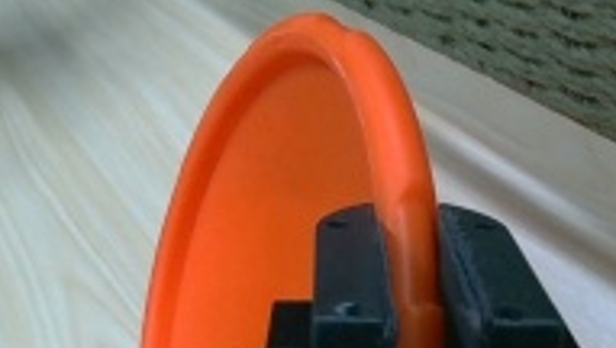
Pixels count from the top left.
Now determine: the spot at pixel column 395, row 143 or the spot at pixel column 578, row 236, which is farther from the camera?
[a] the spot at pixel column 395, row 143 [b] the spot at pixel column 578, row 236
b
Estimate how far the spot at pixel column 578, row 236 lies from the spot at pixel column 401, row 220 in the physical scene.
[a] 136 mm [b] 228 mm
a
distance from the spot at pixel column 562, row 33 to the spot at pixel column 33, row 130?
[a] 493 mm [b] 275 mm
b
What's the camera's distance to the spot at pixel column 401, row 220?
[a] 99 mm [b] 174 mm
a
